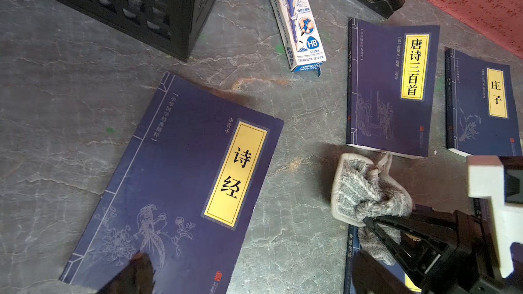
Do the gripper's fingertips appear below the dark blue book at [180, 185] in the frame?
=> Yes
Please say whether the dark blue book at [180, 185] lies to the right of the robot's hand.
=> No
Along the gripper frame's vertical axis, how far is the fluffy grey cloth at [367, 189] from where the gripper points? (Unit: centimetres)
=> Down: 6.0 cm
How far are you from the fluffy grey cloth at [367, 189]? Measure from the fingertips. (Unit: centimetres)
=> 19.2 cm
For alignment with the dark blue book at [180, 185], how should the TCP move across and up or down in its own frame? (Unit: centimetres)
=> Left: 6.7 cm, down: 3.0 cm
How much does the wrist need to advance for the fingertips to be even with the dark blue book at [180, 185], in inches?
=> 3.7 in
